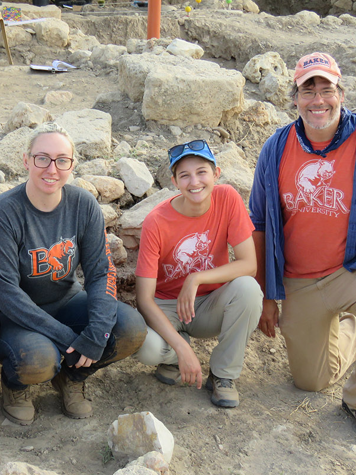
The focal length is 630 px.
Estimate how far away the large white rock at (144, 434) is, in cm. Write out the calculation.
Edges: (107, 438), (173, 438)
True size ≈ 28.6 cm
Size in the image = 173 - 107 = 66 px
Distance = focal length · true size / size in the image = 630 · 28.6 / 66 = 273.0 cm
